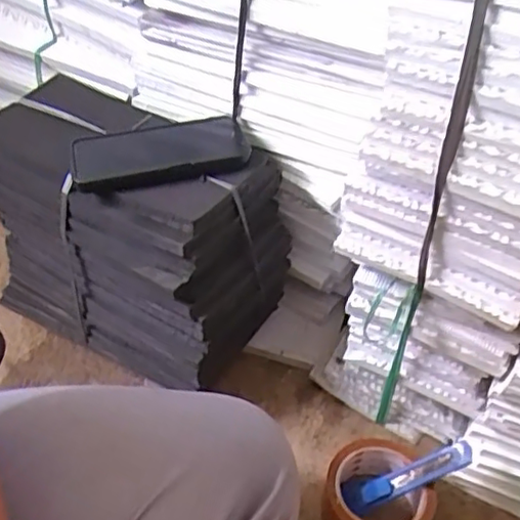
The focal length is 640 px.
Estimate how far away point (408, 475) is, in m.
0.58
